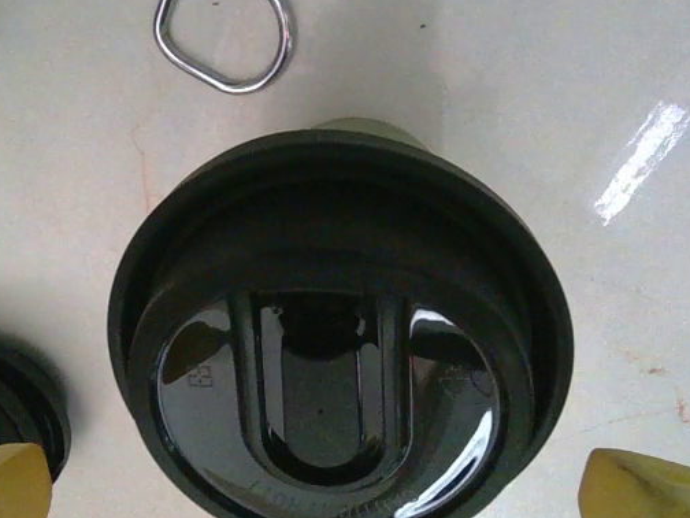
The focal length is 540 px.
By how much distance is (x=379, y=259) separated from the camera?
78mm

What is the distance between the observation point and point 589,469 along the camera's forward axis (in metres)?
0.094

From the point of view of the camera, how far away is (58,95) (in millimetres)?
194

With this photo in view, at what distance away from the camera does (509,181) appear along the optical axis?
0.196 metres

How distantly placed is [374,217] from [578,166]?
0.136 meters

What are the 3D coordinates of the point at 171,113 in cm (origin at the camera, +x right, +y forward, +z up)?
(-6.3, 19.4, 5.3)

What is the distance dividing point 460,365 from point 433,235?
0.069ft

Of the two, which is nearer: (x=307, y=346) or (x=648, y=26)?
(x=307, y=346)

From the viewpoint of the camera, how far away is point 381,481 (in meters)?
0.098

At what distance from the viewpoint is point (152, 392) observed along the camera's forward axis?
9.3 centimetres

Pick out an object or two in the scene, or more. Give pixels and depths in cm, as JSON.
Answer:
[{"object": "takeout coffee", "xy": [338, 350], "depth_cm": 8.5}, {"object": "tabletop", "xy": [640, 117], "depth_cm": 18.4}]

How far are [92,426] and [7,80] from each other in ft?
0.541

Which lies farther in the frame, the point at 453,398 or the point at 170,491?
the point at 170,491

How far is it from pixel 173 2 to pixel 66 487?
0.252m

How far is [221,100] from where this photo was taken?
7.53 inches

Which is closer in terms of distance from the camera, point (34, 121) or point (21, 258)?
point (34, 121)

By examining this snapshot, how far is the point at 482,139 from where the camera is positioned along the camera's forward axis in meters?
0.191

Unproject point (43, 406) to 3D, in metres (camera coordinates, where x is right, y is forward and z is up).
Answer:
(-0.133, 0.225, -0.065)
